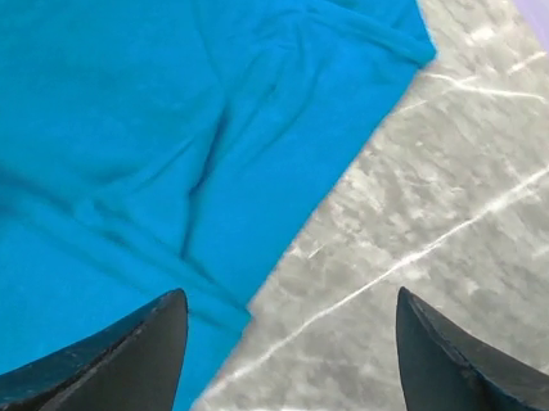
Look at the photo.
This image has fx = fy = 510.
**What's farther from the viewpoint: pixel 219,261 or pixel 491,130?
(A) pixel 491,130
(B) pixel 219,261**
A

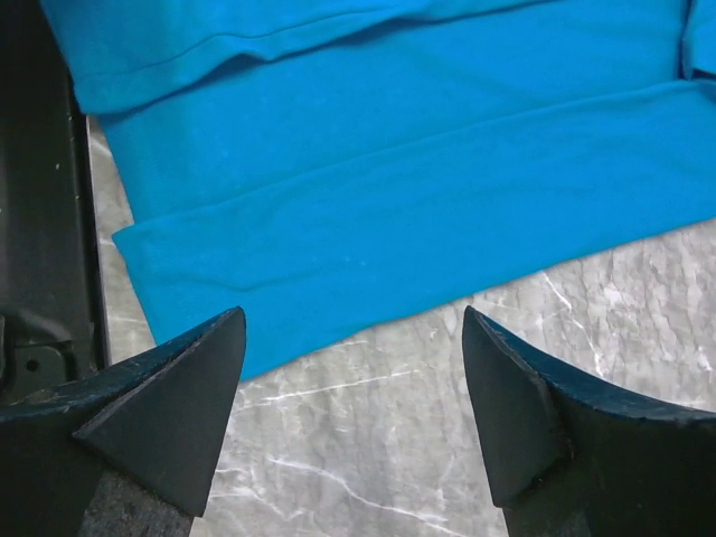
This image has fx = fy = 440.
**What's farther from the viewpoint: pixel 480,392 or pixel 506,48?
(A) pixel 506,48
(B) pixel 480,392**
A

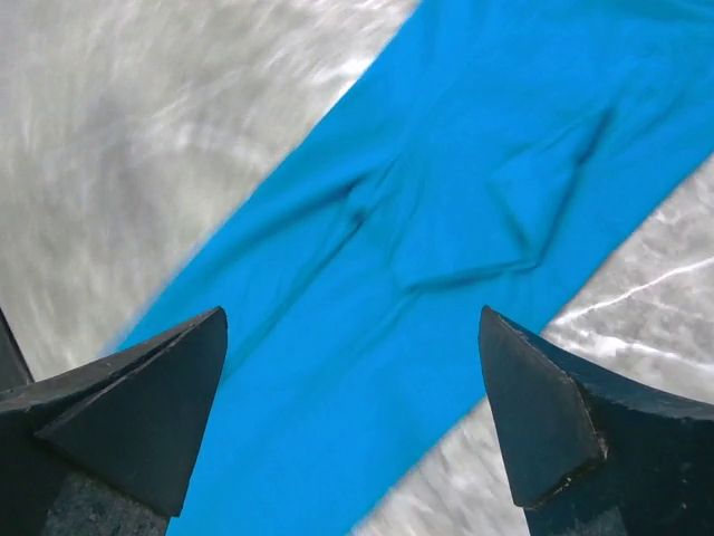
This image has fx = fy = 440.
**What's farther from the viewpoint: pixel 387,389 or pixel 551,449?
(A) pixel 387,389
(B) pixel 551,449**
A

